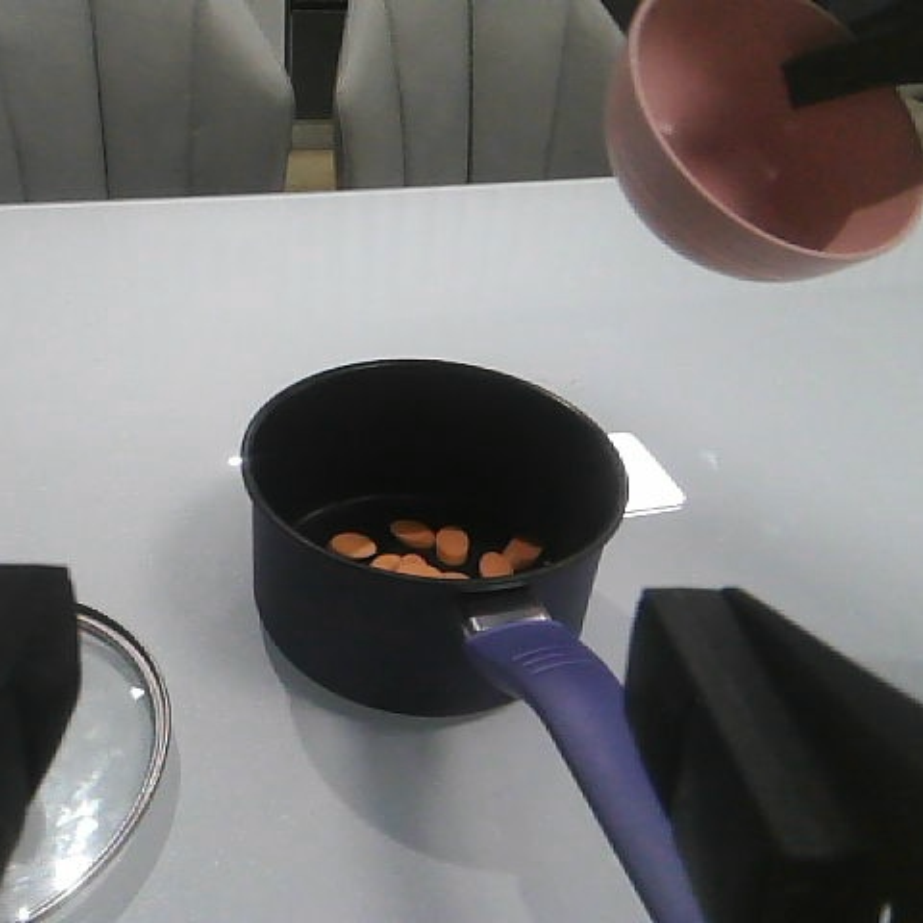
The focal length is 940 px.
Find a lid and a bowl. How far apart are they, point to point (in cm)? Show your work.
Lid: pixel (99, 783), depth ≈ 37.1 cm
Bowl: pixel (762, 187), depth ≈ 40.2 cm
Gap in the image plane ≈ 36.4 cm
Depth gap = 40.2 - 37.1 = 3.1 cm
Straight-line distance = √(gap in the image plane² + depth gap²) = √(36.4² + 3.1²) = 36.5 cm
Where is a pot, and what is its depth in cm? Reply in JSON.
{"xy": [364, 447], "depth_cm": 50.8}
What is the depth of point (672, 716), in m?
0.093
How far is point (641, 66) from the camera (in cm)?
38.3
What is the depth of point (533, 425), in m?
0.467
